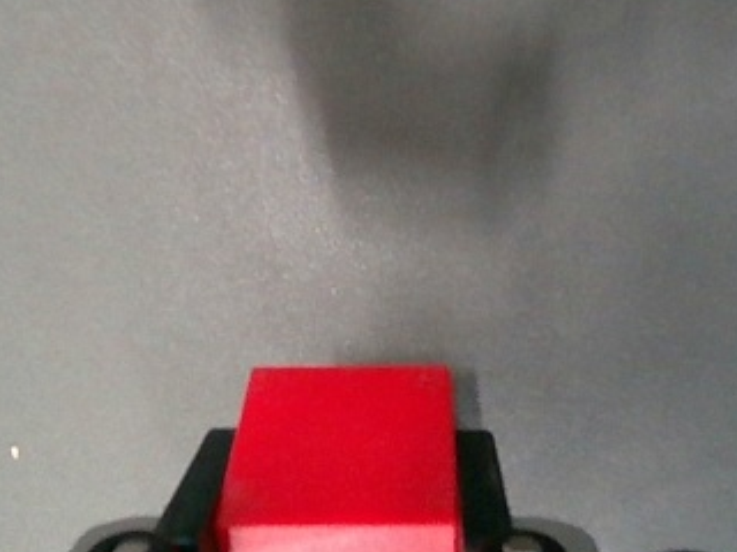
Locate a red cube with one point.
(342, 509)
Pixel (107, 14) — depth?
roughly 6.7 inches
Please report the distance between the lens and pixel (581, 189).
roughly 7.5 inches
